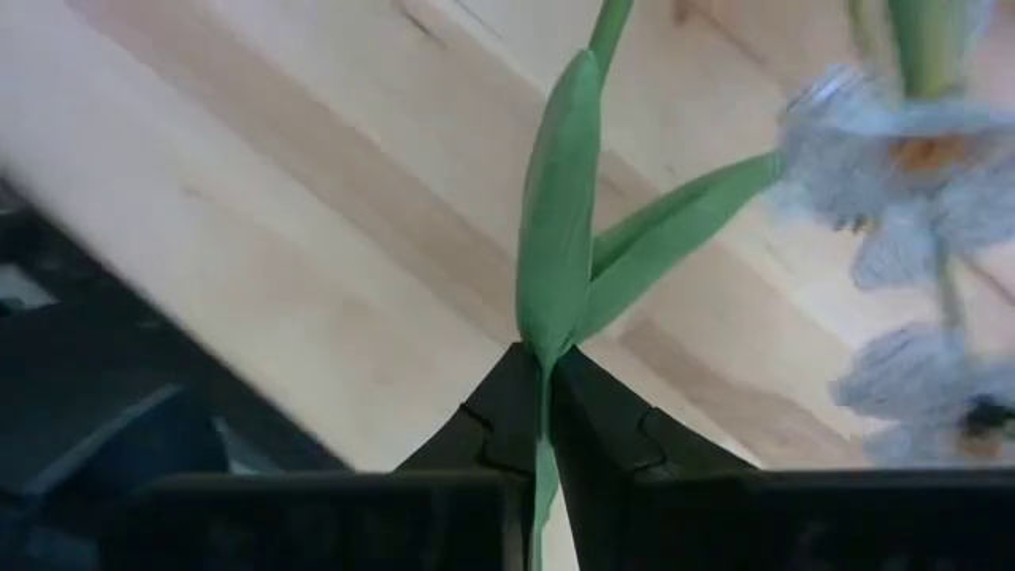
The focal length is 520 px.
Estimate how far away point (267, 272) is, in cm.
18.1
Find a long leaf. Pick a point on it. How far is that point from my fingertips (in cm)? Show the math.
Where the fingertips would meet: pixel (554, 368), depth ~ 10.9 cm
Long leaf: pixel (639, 248), depth ~ 12.3 cm
Forward = object depth - fingertip depth = 12.3 - 10.9 = 1.4 cm
Right of the fingertips ~ 2.2 cm
Down from the fingertips ~ -2.6 cm
Distance = sqrt(forward**2 + right**2 + down**2) = sqrt(1.4**2 + 2.2**2 + (-2.6)**2) = 3.7 cm
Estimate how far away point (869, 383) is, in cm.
15.9
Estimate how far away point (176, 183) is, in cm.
17.9
